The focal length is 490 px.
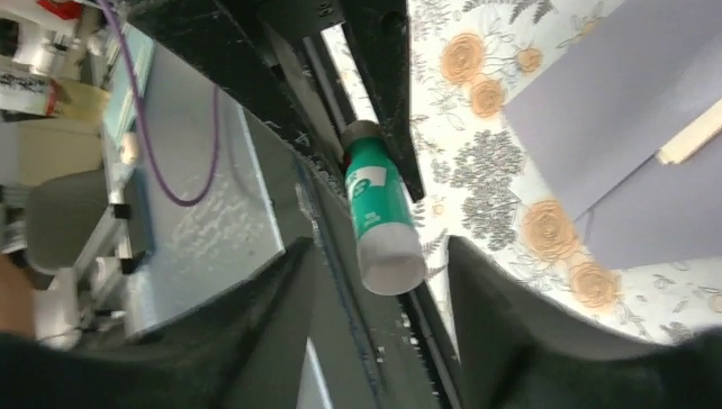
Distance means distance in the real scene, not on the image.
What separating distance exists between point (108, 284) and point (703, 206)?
88.4 cm

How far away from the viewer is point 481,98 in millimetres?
350

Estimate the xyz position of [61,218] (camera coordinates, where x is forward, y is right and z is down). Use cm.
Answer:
(155.5, -93.4, 4.2)

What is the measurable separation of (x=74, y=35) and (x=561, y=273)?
1.07 metres

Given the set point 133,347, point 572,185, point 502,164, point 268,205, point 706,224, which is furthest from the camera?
point 268,205

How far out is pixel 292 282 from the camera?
0.473 ft

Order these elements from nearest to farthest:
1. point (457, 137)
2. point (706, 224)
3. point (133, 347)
1. point (133, 347)
2. point (706, 224)
3. point (457, 137)

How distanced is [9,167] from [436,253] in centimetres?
236.9

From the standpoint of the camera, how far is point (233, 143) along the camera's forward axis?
606 mm

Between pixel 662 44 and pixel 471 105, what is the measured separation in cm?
13.0

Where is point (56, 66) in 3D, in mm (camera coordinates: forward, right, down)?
(1327, -819, -373)

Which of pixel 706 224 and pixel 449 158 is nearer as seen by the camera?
pixel 706 224

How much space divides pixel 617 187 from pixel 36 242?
1.69 m

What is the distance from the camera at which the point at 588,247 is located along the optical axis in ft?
0.94

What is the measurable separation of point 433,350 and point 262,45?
0.29 metres

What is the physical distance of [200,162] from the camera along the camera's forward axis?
0.67 m

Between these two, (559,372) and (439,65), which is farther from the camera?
(439,65)

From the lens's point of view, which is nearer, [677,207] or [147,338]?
[147,338]

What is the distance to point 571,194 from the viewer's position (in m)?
0.30

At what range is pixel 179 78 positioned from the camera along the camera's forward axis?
0.75m

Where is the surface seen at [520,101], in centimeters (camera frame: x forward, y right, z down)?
(32.6, 10.9, -7.1)

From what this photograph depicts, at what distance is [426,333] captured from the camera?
1.250 feet

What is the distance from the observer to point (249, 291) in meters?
0.10
